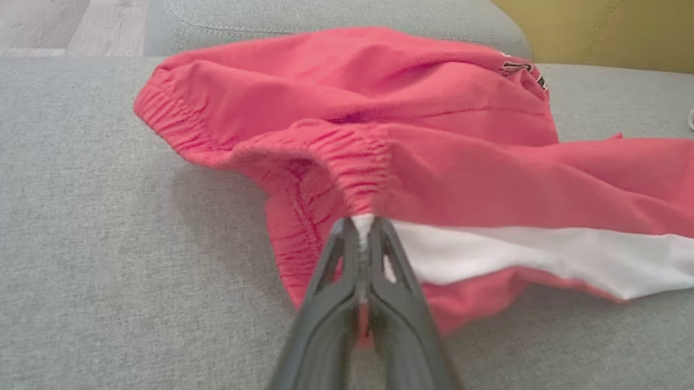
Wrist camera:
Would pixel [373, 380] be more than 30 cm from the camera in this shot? no
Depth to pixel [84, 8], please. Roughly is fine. 124 cm
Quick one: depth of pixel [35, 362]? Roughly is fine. 14 cm
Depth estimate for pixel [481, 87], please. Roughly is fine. 19 cm
